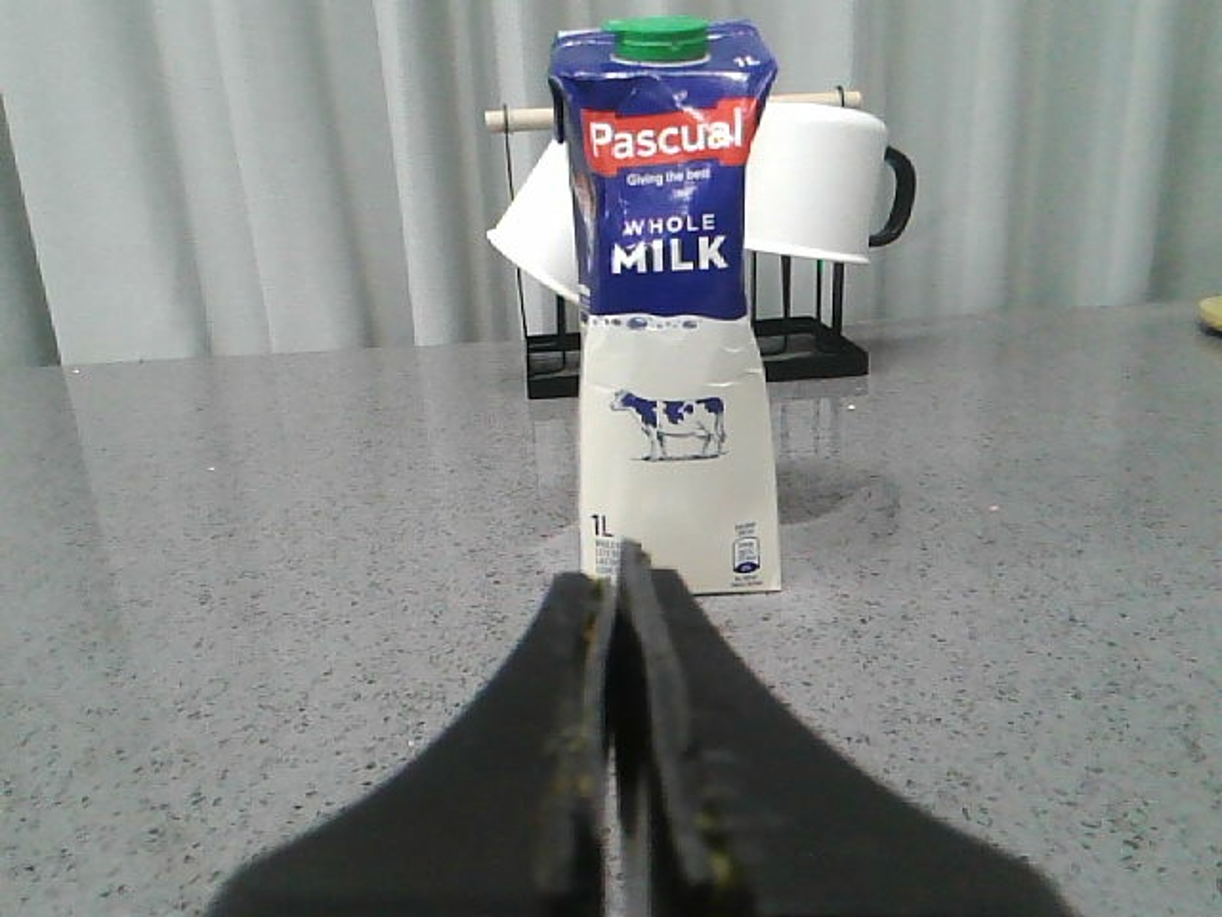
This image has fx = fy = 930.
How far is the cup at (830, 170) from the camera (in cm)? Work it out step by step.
Real span ≈ 8.6 cm
Opposite edges: (821, 257), (838, 107)
Span in the image = √((838 − 821)² + (257 − 107)²) = 151 px
Distance = focal length × real span ÷ span in the image = 930 × 8.6 ÷ 151 = 53.0 cm
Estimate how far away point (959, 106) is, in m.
0.748
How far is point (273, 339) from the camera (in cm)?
77.6
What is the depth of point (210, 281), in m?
0.763
